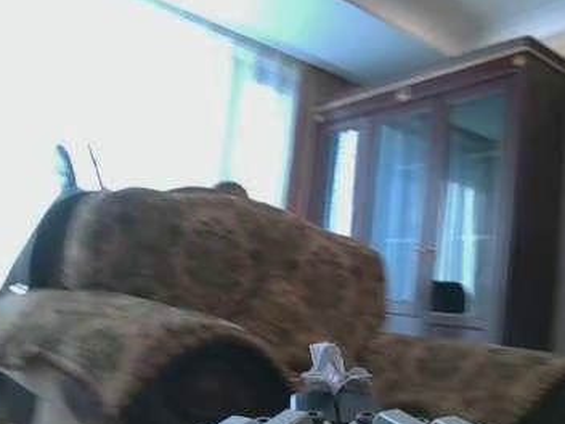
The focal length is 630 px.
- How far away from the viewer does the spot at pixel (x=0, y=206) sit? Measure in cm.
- Around 297.3 centimetres
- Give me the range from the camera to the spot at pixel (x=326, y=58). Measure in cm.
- Around 388.7 centimetres
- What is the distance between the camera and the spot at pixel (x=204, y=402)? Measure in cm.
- Around 84.3 centimetres
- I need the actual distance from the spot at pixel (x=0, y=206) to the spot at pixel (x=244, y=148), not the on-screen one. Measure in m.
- Around 1.398 metres
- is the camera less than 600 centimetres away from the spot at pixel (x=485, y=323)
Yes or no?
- Yes
